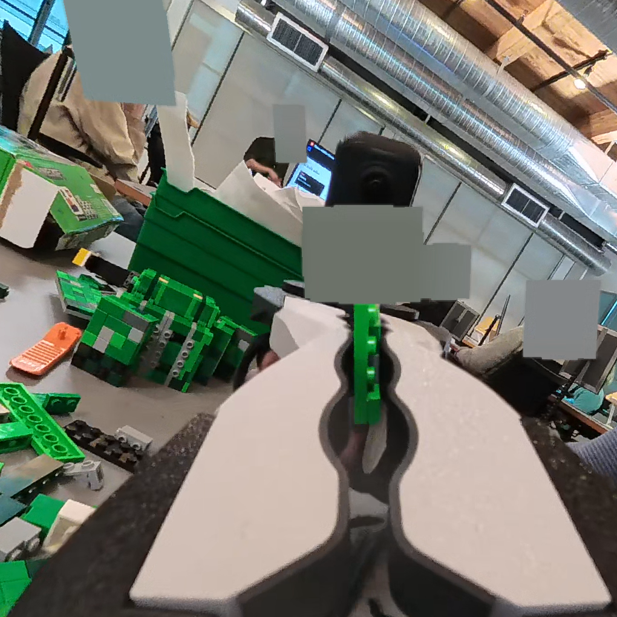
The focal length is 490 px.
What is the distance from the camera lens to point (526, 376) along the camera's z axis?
2.404 m

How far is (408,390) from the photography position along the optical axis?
0.099 meters

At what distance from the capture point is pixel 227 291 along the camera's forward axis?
55.4 cm

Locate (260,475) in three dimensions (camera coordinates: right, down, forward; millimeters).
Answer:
(-8, 29, 80)

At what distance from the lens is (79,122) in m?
2.002

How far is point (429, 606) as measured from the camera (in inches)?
2.55

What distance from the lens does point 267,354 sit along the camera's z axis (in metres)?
0.250

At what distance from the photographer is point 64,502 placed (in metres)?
0.193

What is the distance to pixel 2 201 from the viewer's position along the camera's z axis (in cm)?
48.0

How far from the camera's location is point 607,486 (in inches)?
2.81
